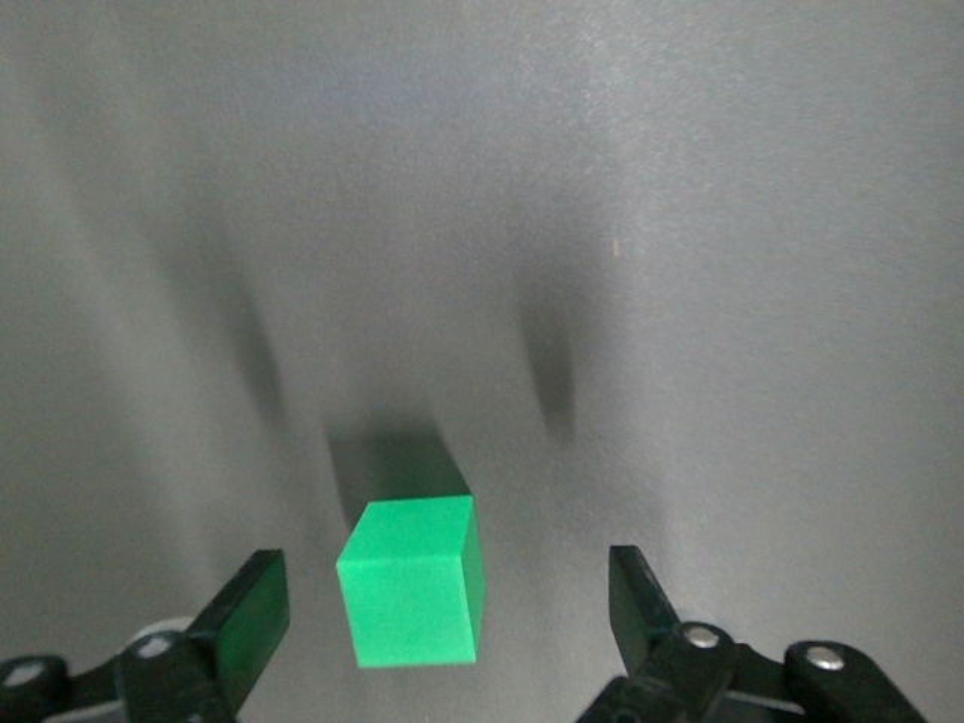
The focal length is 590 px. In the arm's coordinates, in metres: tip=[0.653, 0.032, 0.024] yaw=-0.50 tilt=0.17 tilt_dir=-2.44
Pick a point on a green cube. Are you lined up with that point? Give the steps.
Green cube: pixel (410, 580)
Going straight down, the gripper lands at: (450, 588)
Error right in the picture ≈ -0.010 m
Error up in the picture ≈ 0.007 m
Picture right, in the arm's axes = (cos(yaw), sin(yaw)) = (cos(-0.50), sin(-0.50)) = (0.878, -0.479)
Picture up, in the arm's axes = (-sin(yaw), cos(yaw)) = (0.479, 0.878)
Move = error right × picture right + error up × picture up = -0.010 × (0.878, -0.479) + 0.007 × (0.479, 0.878) = (-0.005, 0.011) m
Goal = tip + move = (0.653, 0.032) + (-0.005, 0.011) = (0.648, 0.043) m
Length of the move = √((-0.005)² + 0.011²) = 0.012 m
Lined up (within 0.02 m)? 0.012 < 0.02, so yes
